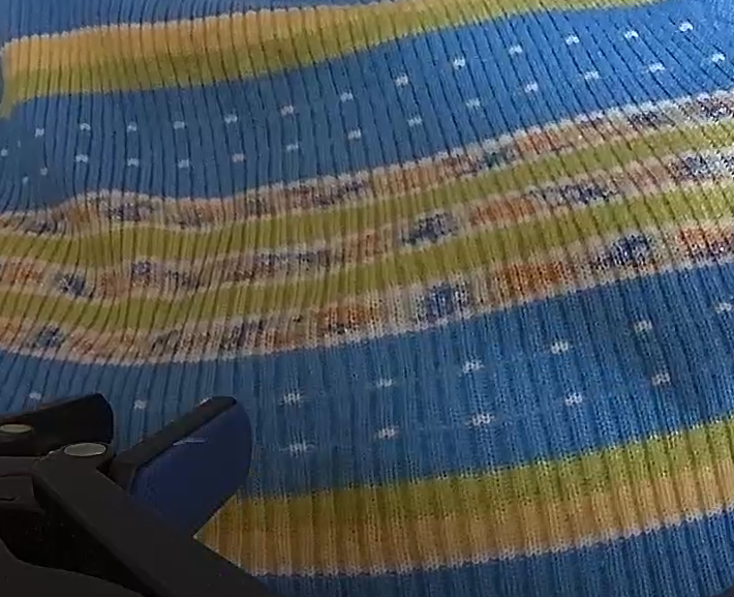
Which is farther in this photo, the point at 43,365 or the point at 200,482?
the point at 43,365

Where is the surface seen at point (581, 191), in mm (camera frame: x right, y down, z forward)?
(59, -29, 204)

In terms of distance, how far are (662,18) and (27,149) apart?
0.756 feet

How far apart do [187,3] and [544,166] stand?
0.140 meters

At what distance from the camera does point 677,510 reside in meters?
0.164

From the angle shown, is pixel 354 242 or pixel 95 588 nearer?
pixel 95 588

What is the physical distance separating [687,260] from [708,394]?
0.036 m

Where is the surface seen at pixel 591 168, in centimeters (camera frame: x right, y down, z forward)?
(6.3, -3.6, 20.8)

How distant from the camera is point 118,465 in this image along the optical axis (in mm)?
102

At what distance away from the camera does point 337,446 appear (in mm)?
194

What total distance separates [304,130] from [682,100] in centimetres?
12.0

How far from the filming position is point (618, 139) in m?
0.211

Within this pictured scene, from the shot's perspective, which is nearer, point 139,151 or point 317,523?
point 317,523

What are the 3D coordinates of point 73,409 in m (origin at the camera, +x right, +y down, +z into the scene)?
(-0.067, 0.026, 0.165)

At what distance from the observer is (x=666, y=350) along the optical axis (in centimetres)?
17.7

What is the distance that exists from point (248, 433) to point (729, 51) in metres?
0.180

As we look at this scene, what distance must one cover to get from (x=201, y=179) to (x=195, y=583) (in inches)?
7.94

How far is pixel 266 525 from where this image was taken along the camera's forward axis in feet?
0.629

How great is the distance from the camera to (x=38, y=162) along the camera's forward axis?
10.35 inches

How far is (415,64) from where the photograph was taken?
0.238 metres

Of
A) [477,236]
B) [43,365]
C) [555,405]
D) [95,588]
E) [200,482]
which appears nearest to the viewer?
[95,588]

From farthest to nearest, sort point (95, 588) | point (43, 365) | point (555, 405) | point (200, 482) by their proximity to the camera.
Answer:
point (43, 365)
point (555, 405)
point (200, 482)
point (95, 588)

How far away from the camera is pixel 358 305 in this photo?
207 mm
